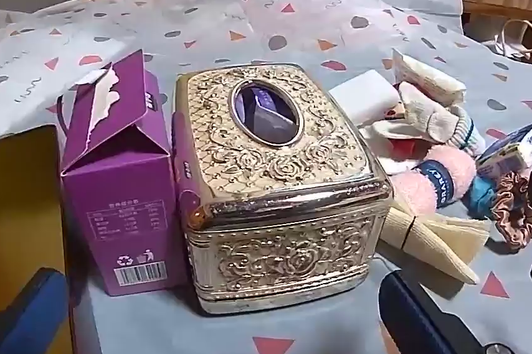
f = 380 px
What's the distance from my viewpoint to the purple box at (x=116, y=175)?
It's about 19.5 cm away.
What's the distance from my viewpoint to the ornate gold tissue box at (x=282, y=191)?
It's about 19.5 cm away.
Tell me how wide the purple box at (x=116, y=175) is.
Somewhere near 6.0 cm.
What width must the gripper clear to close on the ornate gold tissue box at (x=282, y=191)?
About 11.6 cm, judging by the image.
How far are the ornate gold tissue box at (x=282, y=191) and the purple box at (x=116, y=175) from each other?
roughly 8.6 cm
